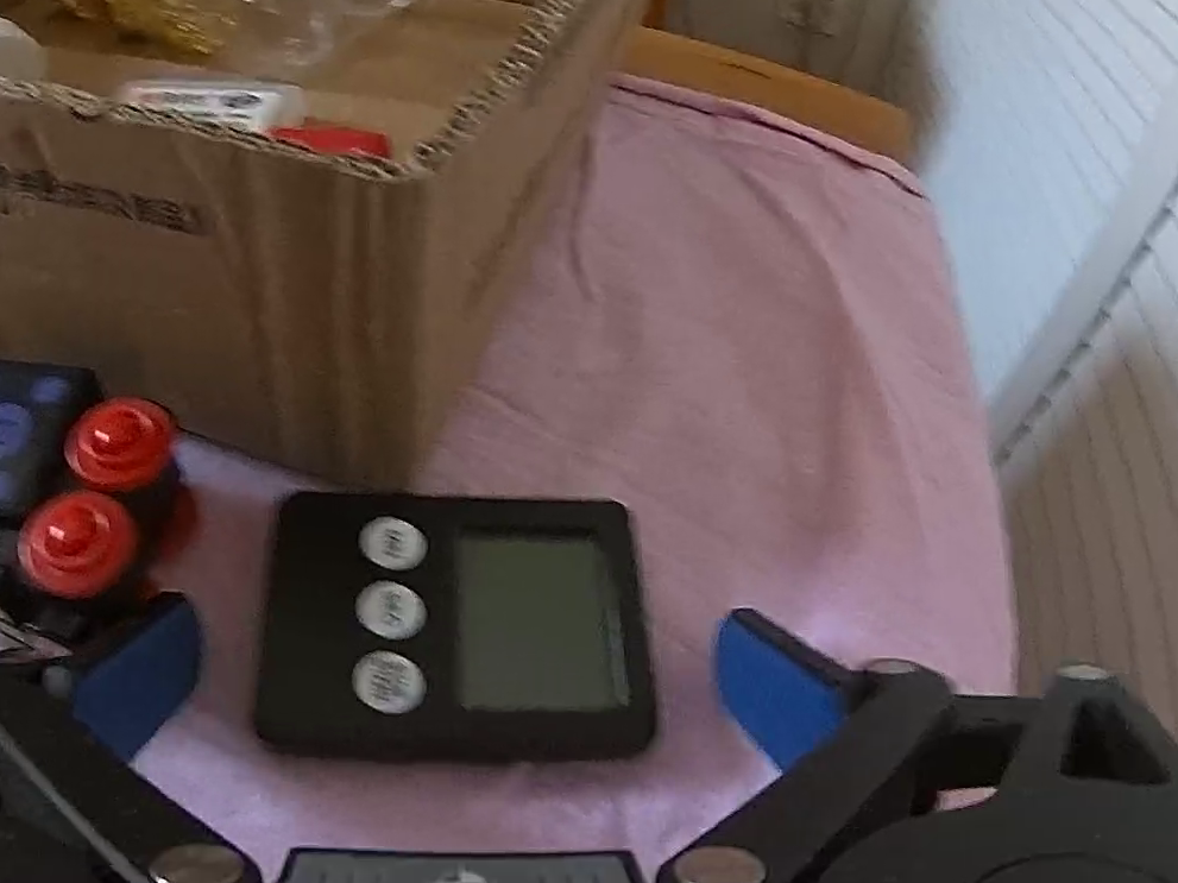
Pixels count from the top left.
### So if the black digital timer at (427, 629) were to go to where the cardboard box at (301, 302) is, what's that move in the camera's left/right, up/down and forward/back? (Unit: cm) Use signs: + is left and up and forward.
[2.0, 5.5, -1.1]

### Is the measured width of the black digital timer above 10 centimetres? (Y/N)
N

